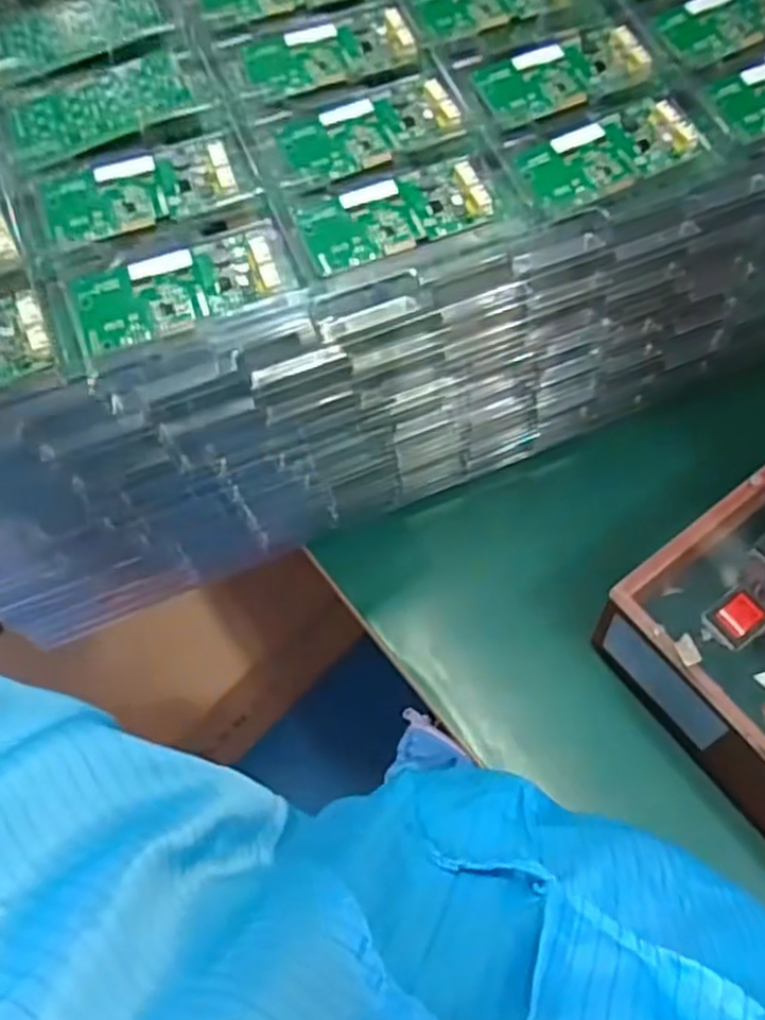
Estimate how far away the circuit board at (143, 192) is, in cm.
38.3
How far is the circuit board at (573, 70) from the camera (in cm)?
42.1
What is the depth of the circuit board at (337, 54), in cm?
42.5
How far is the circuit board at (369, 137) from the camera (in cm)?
40.3
